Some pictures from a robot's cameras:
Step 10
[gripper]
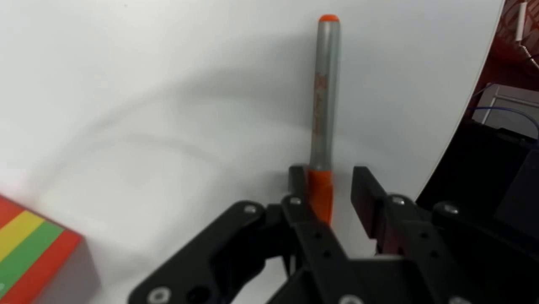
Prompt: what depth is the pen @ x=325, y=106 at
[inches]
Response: 6

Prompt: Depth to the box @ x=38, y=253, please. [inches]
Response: 6

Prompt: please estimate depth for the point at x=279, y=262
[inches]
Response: 8

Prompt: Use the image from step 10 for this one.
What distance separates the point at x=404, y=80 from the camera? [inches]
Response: 6

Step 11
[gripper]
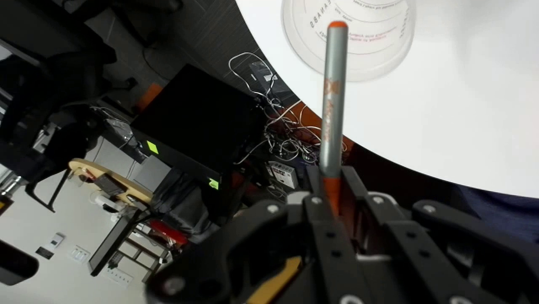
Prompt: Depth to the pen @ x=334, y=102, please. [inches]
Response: 6

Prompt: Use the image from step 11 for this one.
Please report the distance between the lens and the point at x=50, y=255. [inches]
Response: 140

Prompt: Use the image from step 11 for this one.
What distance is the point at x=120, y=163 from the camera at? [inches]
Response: 154

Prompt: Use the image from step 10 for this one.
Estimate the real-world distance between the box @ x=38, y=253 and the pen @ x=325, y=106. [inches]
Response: 6

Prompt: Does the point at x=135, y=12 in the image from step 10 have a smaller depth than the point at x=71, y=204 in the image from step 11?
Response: yes

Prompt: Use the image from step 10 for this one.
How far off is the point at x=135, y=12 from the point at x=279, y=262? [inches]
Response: 6

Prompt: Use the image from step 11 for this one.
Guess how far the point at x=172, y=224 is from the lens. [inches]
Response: 78

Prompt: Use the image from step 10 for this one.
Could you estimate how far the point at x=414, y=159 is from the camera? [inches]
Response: 7

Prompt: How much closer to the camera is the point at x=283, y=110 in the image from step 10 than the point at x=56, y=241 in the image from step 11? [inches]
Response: 136

